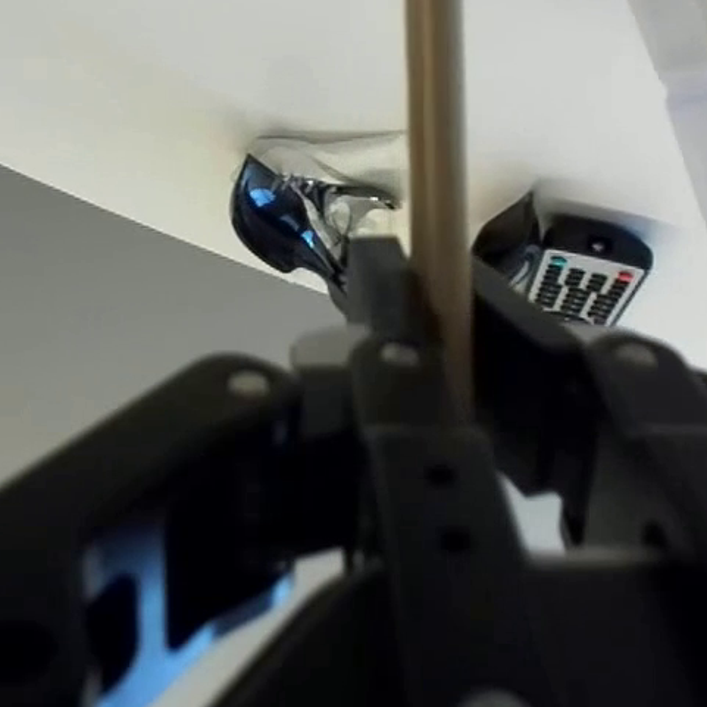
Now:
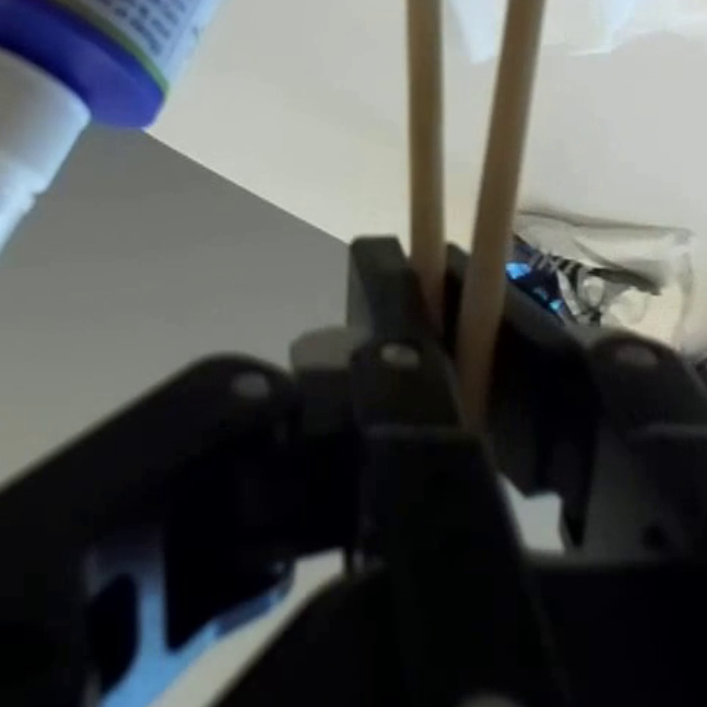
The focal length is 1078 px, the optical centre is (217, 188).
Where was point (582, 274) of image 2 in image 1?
[328, 196]
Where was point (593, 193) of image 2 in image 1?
[326, 102]
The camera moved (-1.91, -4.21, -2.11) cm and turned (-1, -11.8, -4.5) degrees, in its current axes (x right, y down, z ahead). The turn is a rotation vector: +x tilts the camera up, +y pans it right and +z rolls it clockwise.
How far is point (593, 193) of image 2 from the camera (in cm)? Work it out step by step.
Same point in image 1: (326, 102)
Lens distortion: small
Without the rotation = (326, 102) rotated by (1, 11.8, 4.5) degrees = (566, 97)
Shift in y = 97 - 193 = -96 px
Pixels from centre = 97 - 188 = -91 px
Depth = (focal length * move down - pixels from centre * move ahead) / shift = (1078 * (-4.21) - (-91) * (-2.11)) / (-96) = (-4538.38 - 192.01) / (-96) = -4730.39 / (-96) = 49.3 cm
